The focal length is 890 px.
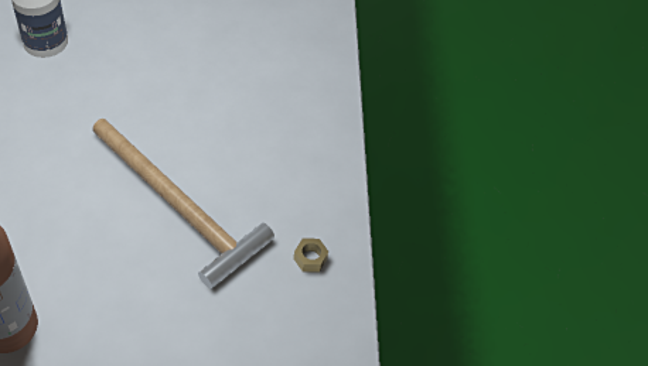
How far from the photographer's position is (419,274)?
88.94 inches

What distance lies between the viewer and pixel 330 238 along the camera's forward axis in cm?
118.6

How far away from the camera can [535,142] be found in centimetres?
254.2

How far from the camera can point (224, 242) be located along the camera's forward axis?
1.14 m

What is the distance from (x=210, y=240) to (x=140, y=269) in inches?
3.81

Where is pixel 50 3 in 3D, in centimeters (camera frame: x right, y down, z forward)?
(-39.5, -26.0, 125.1)

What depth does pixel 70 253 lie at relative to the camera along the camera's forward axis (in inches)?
44.65

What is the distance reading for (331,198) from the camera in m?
1.22

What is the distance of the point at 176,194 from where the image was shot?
1.17 m

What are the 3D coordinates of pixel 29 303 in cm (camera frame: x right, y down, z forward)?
(-34.8, 14.2, 102.2)

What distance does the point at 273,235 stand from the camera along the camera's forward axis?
1159 mm

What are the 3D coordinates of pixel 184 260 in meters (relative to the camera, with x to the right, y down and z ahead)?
(-0.181, 0.102, 1.145)

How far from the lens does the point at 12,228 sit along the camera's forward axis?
1.15 meters
